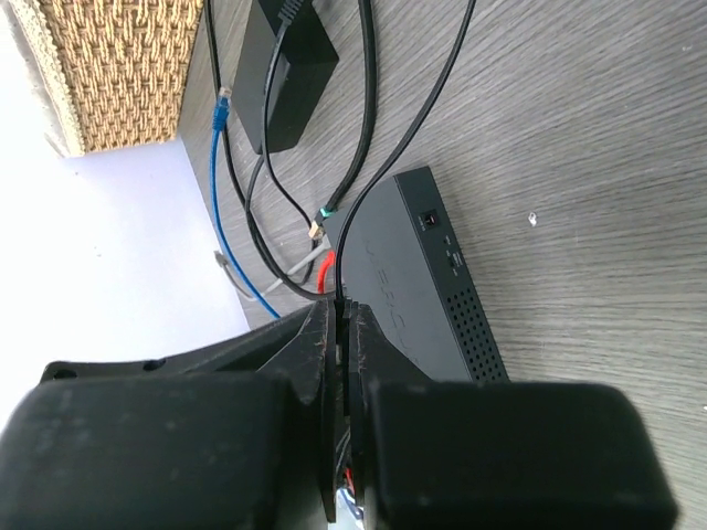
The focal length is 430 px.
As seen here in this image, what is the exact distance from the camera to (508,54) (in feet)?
0.589

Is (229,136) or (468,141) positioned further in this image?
(229,136)

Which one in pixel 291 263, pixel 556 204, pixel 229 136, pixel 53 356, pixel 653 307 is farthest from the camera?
pixel 53 356

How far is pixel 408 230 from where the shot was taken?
0.766 ft

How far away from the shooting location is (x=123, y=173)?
2.270 ft

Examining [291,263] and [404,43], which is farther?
[291,263]

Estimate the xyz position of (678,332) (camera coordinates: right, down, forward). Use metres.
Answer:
(0.120, 0.025, 0.159)

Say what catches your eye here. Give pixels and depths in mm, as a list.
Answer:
- small port (429, 219): 234 mm
- switch (411, 276): 245 mm

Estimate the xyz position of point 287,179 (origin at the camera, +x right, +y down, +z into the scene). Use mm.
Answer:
(-62, -78, 398)

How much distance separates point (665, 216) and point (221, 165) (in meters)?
0.499

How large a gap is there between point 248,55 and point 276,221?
185 millimetres

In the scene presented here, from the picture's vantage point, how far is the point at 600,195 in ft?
0.546

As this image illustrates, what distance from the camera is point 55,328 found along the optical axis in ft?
2.083

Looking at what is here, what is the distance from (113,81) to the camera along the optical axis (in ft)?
1.639

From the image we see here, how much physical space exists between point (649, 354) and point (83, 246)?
2.383ft

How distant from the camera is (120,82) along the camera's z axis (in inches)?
19.93

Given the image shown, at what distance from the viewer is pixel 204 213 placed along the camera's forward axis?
747 mm

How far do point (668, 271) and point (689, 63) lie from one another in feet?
0.226
